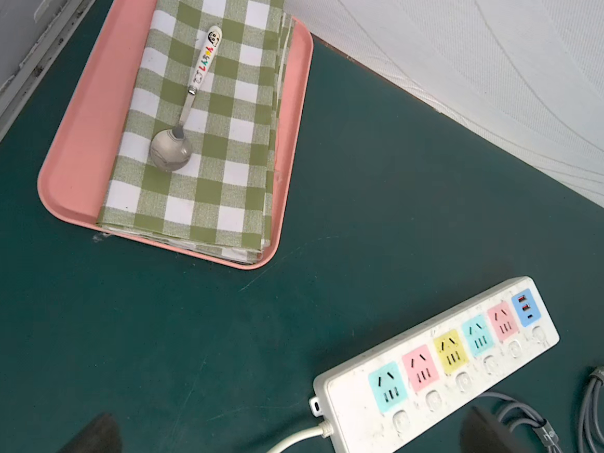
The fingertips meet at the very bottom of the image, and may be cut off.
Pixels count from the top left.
Query: What's the horizontal offset of the pink tray at (72, 182) from the tool tip in this view?
Result: Looks like 184 millimeters left.
Query: What's the remaining forward stroke to the pink tray at (72, 182)?
Result: 241 millimeters.
Query: In this picture, the spoon at (170, 143) is left of the gripper or right?
Result: I'm going with left.
Query: How far is the spoon at (170, 143) in front of your fingers, counting only the gripper's forward direction?
Result: Roughly 271 millimeters.
